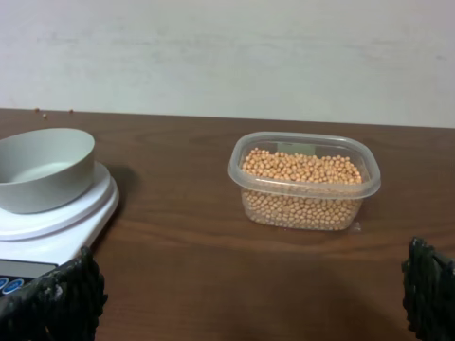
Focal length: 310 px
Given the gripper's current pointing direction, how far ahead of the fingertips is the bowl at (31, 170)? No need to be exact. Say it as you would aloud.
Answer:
twenty-six centimetres
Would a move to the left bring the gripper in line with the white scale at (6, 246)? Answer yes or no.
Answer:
yes
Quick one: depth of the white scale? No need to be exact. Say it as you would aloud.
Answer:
twenty-nine centimetres
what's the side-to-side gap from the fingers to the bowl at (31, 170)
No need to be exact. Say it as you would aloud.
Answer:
left twenty-six centimetres
